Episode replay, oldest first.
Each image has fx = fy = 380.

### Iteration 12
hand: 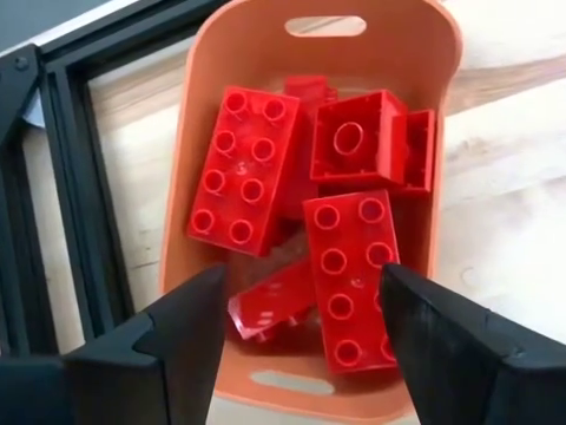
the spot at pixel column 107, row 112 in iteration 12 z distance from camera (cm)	23.2
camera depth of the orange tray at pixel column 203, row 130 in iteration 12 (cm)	16.4

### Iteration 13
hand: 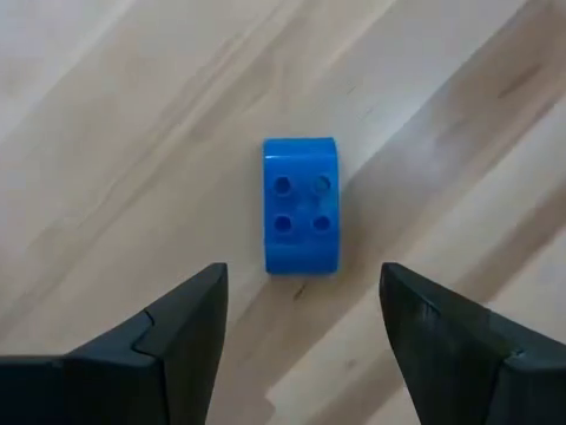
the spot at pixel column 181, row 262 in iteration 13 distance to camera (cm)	18.4
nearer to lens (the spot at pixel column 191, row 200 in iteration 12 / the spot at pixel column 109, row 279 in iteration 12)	spot at pixel column 191, row 200 in iteration 12

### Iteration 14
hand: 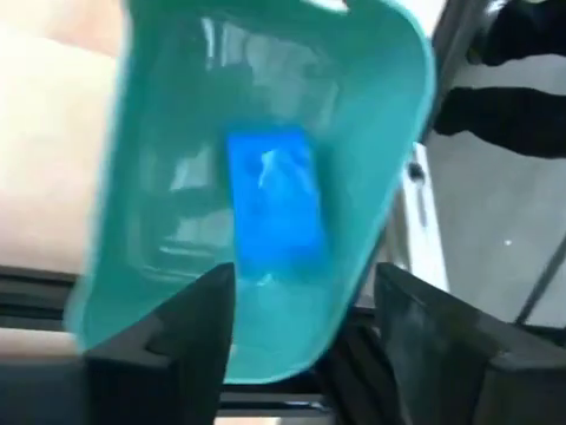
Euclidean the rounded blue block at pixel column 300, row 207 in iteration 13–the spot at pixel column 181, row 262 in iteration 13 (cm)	6.6
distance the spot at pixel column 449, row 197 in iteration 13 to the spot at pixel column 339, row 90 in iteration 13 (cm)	7.4
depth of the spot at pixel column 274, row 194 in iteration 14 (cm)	16.1
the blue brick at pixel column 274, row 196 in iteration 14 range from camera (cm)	16.1
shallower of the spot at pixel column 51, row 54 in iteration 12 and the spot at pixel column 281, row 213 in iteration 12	spot at pixel column 281, row 213 in iteration 12
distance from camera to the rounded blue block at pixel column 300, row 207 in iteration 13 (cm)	16.3
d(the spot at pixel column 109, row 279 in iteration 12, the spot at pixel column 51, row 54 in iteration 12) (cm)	14.0
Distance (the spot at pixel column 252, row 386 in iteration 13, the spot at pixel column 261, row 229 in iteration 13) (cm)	7.6
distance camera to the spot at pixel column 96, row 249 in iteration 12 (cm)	20.4
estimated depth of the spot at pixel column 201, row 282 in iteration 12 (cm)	8.9
